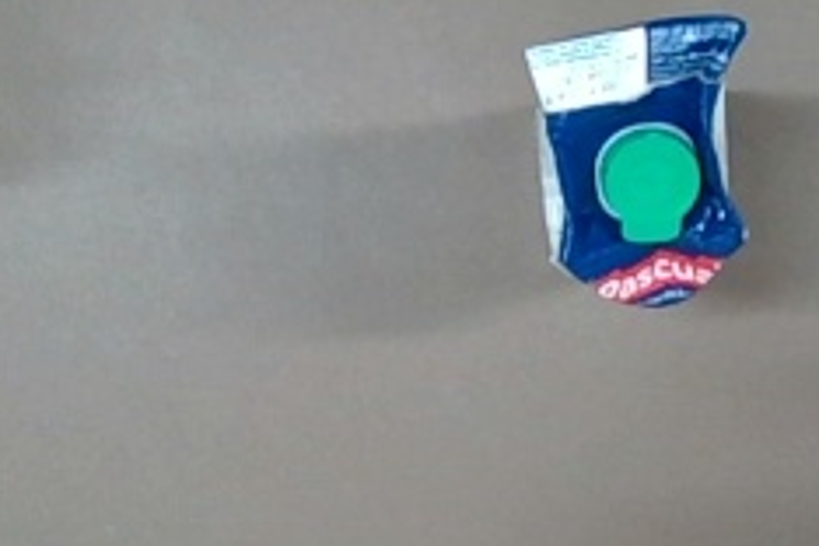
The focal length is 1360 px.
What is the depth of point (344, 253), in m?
0.604
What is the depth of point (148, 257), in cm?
60.3
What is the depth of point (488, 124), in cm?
60.2
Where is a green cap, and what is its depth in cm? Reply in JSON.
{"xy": [645, 166], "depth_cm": 40.8}
